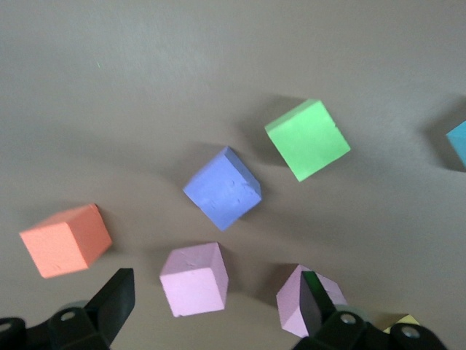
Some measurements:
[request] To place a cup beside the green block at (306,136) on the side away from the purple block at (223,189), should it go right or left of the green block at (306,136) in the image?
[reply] right
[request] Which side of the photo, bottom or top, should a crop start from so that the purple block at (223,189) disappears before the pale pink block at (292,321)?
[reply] top
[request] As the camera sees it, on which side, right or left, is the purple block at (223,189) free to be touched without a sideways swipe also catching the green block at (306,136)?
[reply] left
